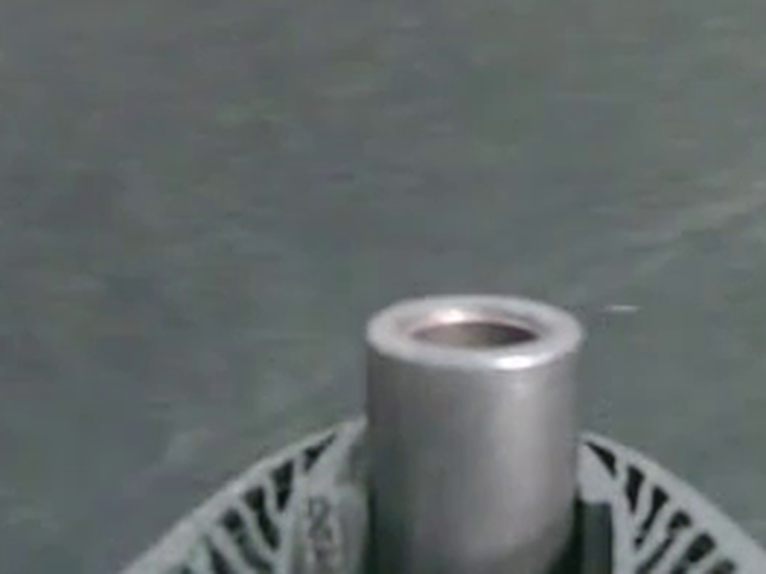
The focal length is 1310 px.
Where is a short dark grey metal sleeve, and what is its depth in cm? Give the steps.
Pixel: (467, 394)
Edges: (368, 518), (578, 518)
Size in the image = 578 − 368 = 210 px
Actual size ≈ 1.9 cm
Depth = focal length × actual size ÷ size in the image = 1310 × 1.9 ÷ 210 = 11.9 cm
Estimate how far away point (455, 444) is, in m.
0.115
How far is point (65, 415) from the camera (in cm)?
26.0
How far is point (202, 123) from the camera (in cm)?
31.4
